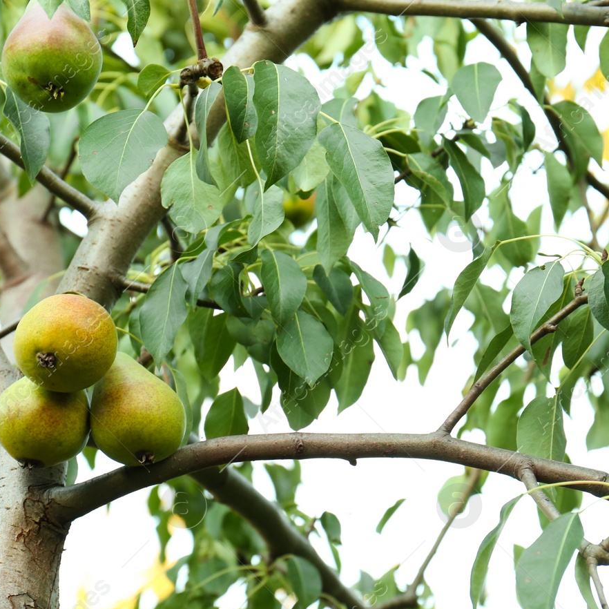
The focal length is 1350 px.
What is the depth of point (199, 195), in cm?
103.5
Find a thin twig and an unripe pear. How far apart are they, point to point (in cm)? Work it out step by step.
Thin twig: pixel (507, 364), depth ≈ 101.2 cm
Unripe pear: pixel (135, 414), depth ≈ 102.0 cm
Gap across the image ≈ 28.2 cm
Depth gap = 102.0 - 101.2 = 0.8 cm
Straight-line distance = sqrt(gap across the image^2 + depth gap^2) = sqrt(28.2^2 + 0.8^2) = 28.2 cm
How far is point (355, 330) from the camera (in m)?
1.308
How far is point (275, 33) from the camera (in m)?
1.299
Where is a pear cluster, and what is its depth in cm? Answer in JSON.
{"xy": [63, 384], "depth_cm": 100.8}
